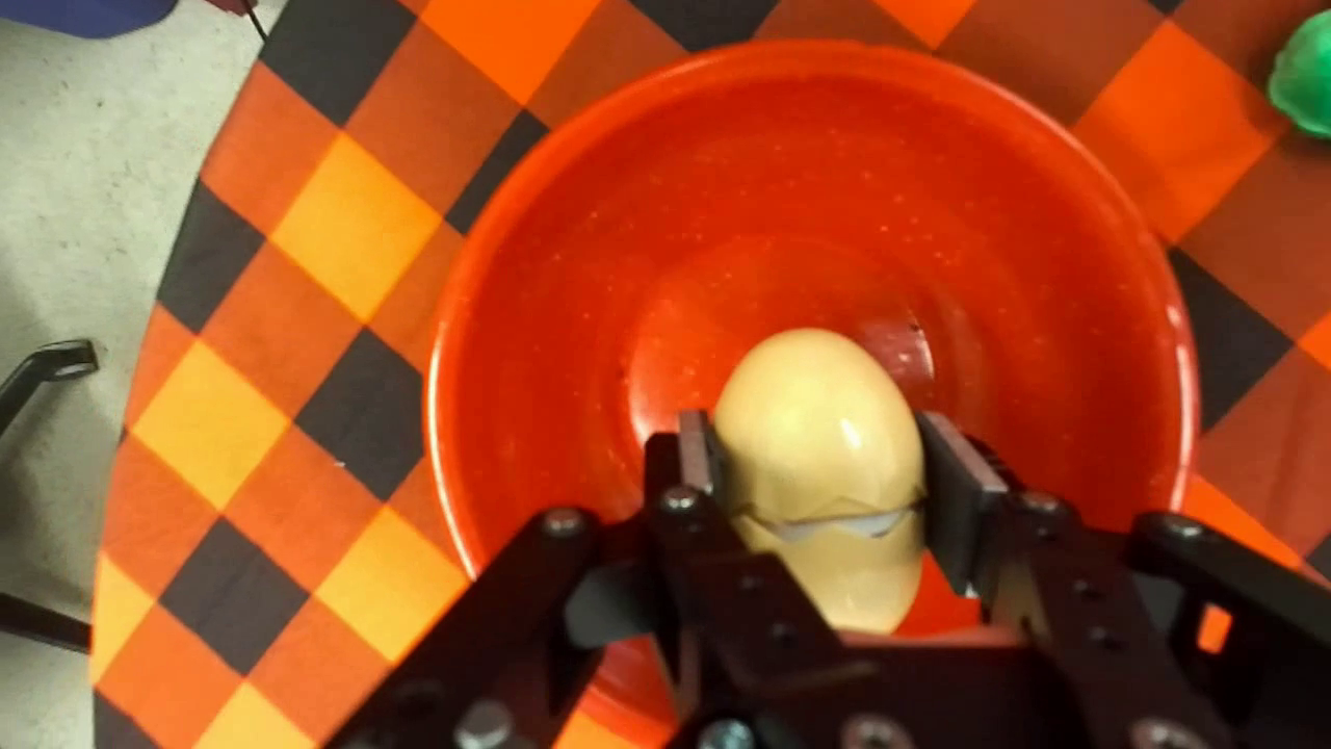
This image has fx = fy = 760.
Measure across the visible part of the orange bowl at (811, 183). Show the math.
Real span ≈ 14.9 cm
Edge pixels: (440, 321), (1168, 269)
Span in pixels = √((1168 - 440)² + (321 - 269)²) = 730 px
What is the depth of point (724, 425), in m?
0.159
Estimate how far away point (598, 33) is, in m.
0.212
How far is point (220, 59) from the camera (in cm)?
93.0
